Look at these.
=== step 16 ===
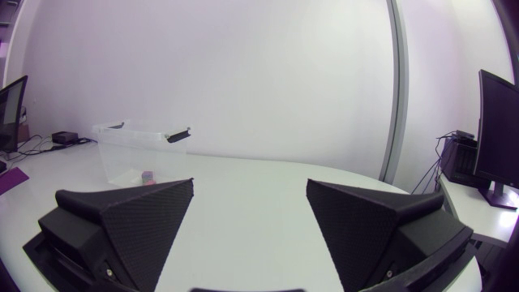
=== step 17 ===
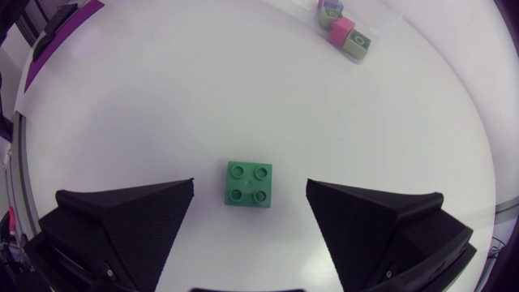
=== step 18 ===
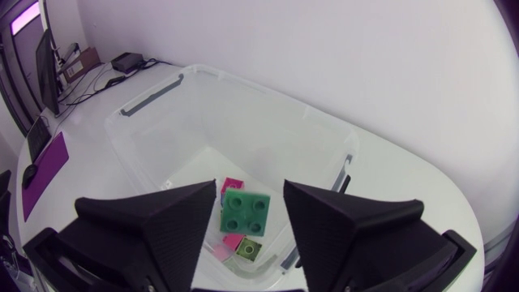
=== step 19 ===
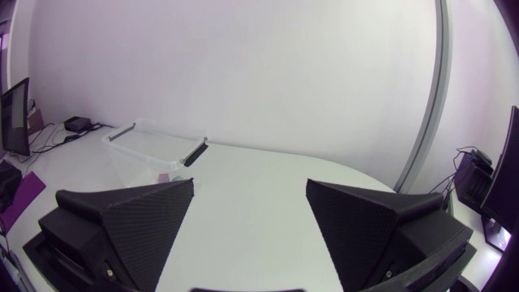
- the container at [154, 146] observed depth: 55.1 cm
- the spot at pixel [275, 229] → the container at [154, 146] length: 45.1 cm
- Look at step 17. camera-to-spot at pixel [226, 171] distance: 14.6 cm
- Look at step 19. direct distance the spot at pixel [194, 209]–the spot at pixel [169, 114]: 48.7 cm
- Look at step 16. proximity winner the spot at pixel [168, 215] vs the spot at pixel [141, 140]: the spot at pixel [168, 215]
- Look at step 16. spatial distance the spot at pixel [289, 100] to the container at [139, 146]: 60.0 cm
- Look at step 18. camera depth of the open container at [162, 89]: 26.0 cm
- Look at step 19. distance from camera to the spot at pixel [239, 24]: 58.0 cm
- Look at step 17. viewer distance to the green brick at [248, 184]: 12.4 cm
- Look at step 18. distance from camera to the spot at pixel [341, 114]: 45.2 cm
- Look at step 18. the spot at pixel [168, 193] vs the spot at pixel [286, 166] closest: the spot at pixel [168, 193]
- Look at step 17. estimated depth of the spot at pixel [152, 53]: 19.5 cm
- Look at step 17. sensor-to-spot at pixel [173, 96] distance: 17.1 cm
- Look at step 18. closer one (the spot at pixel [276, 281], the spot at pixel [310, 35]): the spot at pixel [276, 281]
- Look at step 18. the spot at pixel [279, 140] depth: 26.0 cm
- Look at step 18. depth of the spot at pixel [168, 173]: 33.5 cm
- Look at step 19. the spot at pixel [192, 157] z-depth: 39.9 cm
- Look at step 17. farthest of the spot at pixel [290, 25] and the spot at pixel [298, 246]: the spot at pixel [290, 25]
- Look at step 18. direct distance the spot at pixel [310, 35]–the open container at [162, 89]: 33.0 cm
